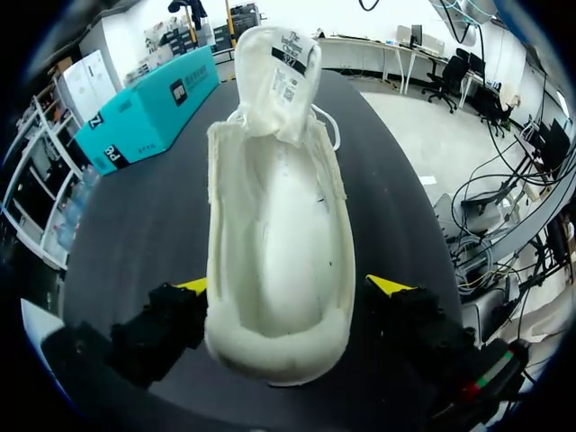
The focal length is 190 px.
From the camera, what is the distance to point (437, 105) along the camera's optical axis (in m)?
1.883

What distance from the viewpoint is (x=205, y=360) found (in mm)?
120

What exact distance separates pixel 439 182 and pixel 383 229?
142.9 cm

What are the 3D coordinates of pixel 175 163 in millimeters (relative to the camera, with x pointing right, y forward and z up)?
(-201, 273, 83)

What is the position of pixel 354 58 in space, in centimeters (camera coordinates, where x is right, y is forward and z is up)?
(98.2, 215.8, 242.3)

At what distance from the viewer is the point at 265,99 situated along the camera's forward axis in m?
0.123

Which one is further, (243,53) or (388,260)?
(388,260)

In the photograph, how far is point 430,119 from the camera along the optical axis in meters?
1.635

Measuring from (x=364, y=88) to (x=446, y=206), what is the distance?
2.195 meters

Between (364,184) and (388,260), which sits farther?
(364,184)

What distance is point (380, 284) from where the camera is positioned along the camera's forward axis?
0.086 metres

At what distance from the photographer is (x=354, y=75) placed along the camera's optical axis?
7.902 ft

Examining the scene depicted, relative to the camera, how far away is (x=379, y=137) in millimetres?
264

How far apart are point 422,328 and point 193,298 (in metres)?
0.092

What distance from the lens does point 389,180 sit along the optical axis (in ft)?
0.700

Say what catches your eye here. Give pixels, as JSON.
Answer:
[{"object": "shoe", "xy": [278, 226]}]

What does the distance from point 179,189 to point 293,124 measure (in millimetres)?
199

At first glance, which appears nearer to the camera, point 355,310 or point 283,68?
point 283,68
